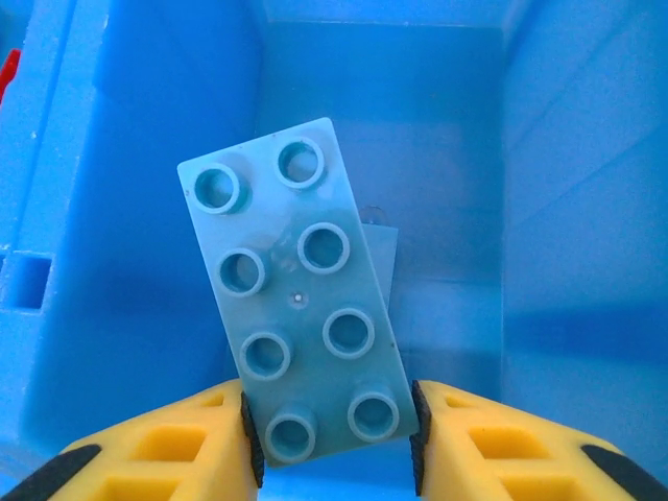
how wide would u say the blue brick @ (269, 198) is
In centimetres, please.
Just about 3.2 centimetres.
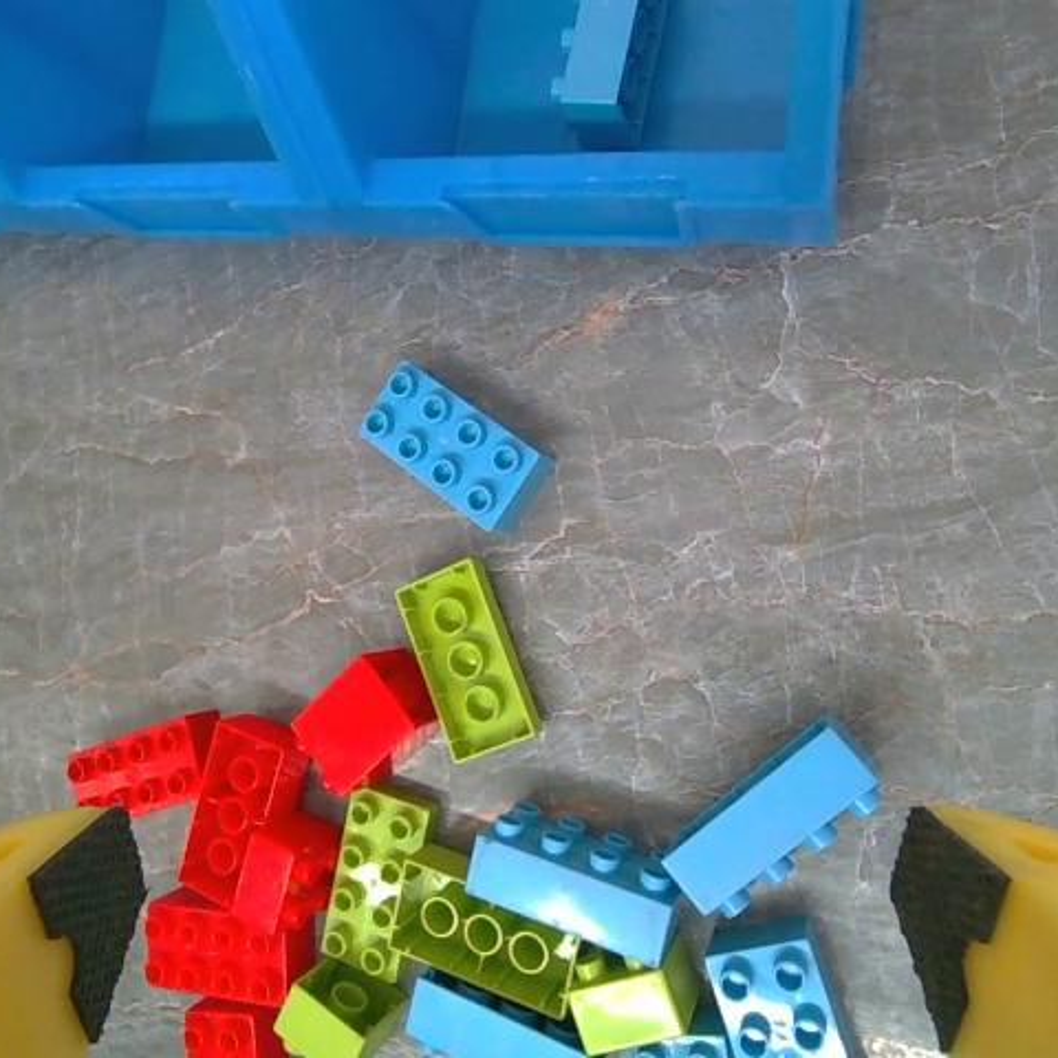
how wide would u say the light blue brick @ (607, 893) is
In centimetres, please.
Just about 3.0 centimetres.
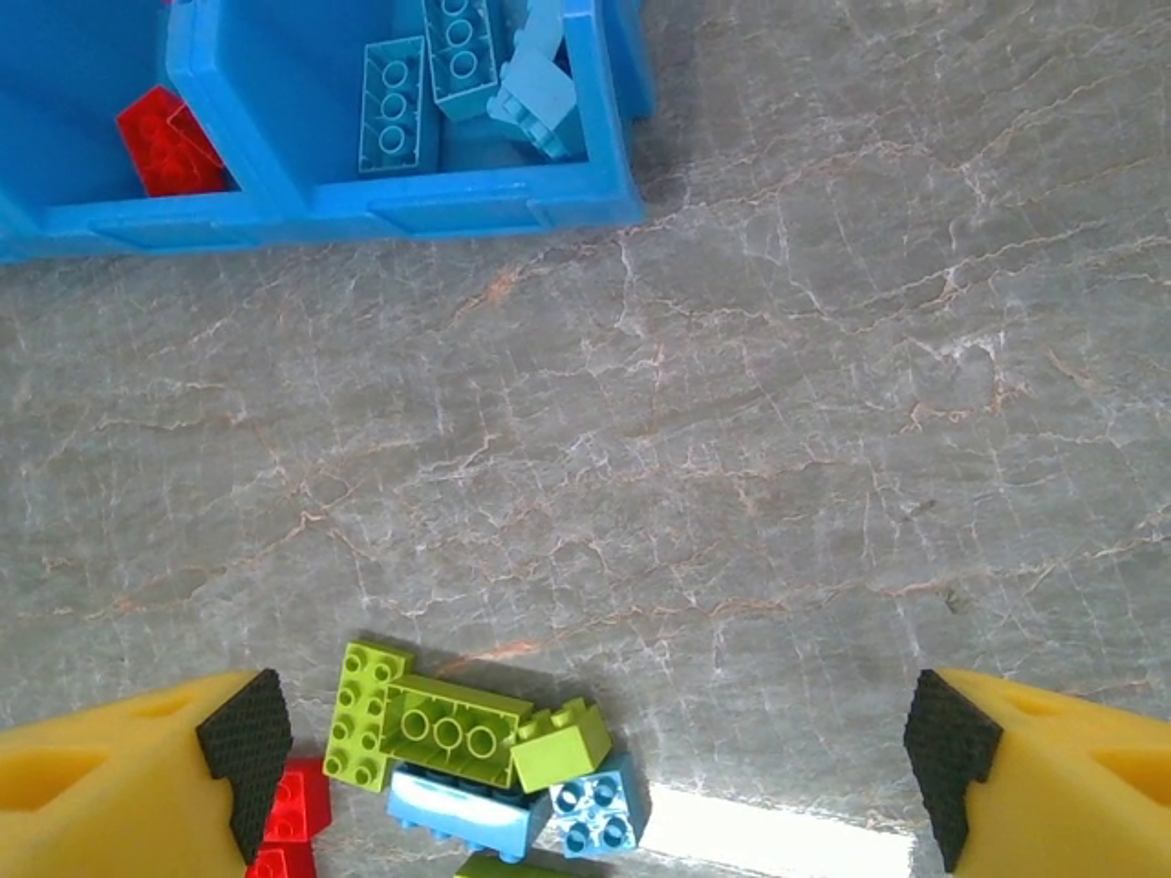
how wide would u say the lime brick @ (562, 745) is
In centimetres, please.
Just about 2.7 centimetres.
